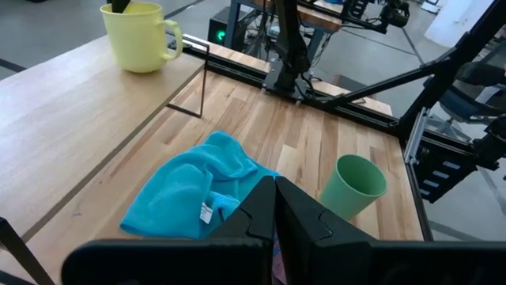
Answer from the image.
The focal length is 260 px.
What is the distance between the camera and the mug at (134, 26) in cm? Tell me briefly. Close to 36.3 cm.
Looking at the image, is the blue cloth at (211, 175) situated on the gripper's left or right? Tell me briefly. Left, judging by the image.
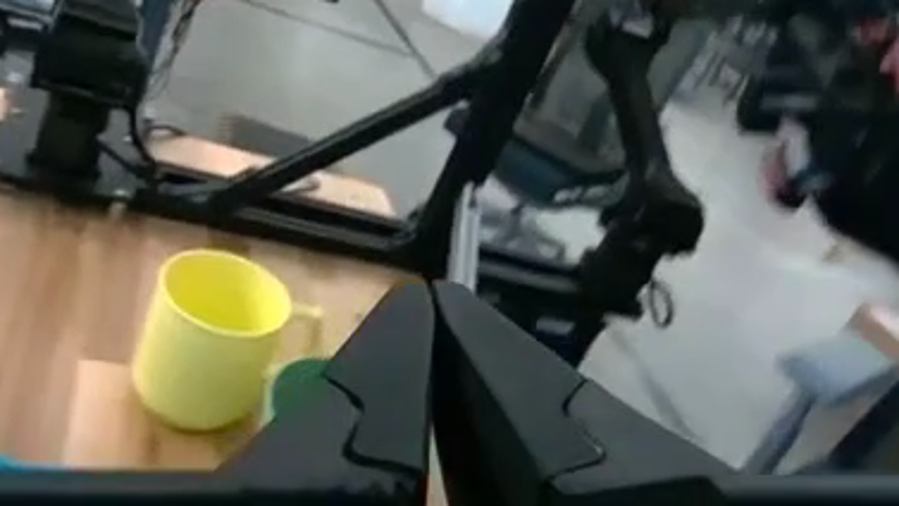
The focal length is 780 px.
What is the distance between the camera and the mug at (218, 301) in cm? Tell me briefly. Close to 53.5 cm.
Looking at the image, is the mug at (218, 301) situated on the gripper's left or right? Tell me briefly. Left, judging by the image.
